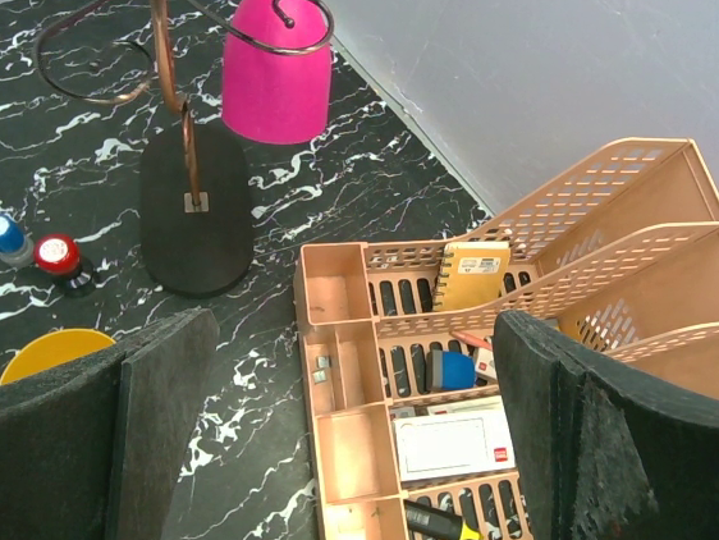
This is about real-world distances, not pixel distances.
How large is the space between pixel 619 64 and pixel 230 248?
0.445 metres

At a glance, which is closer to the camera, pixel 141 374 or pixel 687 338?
pixel 141 374

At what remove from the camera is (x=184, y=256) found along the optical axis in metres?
0.550

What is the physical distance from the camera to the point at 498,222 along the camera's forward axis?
518 millimetres

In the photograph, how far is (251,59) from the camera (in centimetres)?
34.0

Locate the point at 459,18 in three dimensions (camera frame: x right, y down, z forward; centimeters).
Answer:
(12.0, -30.1, 59.0)

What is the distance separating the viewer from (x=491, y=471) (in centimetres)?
47.5

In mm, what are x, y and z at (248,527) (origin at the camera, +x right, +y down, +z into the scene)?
(-105, 245, 482)

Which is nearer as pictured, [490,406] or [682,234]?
[682,234]

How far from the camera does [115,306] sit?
0.533 meters

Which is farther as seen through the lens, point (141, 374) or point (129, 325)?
point (129, 325)

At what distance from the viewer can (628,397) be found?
3.09 inches

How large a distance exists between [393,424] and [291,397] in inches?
4.91

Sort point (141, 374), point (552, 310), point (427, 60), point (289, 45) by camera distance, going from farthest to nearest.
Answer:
point (427, 60) > point (552, 310) > point (289, 45) > point (141, 374)

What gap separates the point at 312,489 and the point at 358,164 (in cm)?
39.7

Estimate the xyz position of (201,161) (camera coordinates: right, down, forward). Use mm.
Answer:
(-187, -128, 599)

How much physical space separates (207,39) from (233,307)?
39.1 cm

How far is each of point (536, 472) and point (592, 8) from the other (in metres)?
0.504

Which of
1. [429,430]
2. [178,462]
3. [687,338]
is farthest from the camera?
[429,430]

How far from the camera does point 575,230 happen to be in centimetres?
56.5

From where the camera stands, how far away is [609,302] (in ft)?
1.721

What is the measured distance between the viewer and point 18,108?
0.595 metres

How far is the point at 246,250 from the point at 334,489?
0.876 ft
